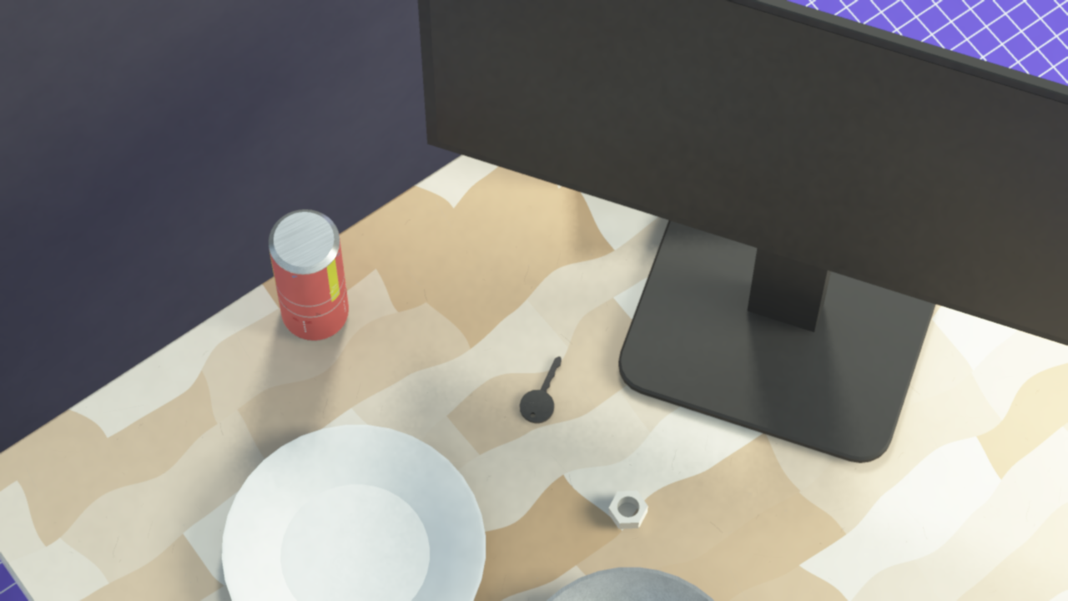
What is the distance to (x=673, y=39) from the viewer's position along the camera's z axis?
203.1cm

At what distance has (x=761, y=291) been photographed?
2.358 meters

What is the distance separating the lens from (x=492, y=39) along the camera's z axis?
2118 millimetres

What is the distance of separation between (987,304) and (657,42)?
1.148 feet

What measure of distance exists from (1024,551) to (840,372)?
0.196m

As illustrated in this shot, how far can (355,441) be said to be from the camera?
7.701ft

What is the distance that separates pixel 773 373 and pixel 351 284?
33.8 centimetres

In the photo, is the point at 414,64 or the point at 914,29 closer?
the point at 414,64

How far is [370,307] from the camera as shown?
2411 mm

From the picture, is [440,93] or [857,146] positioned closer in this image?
[857,146]

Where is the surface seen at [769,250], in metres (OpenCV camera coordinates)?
(0.174, -0.037, 2.267)

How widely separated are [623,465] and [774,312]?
16.8cm

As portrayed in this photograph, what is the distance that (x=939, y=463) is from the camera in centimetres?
235.8

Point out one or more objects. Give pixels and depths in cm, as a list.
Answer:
- monitor [778, 177]: 215.6 cm
- nut [632, 499]: 233.7 cm

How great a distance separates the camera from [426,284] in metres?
2.419

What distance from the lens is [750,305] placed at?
2387 millimetres

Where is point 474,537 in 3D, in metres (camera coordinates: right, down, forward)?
(-0.045, 0.178, 2.314)

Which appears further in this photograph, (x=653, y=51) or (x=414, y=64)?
(x=414, y=64)
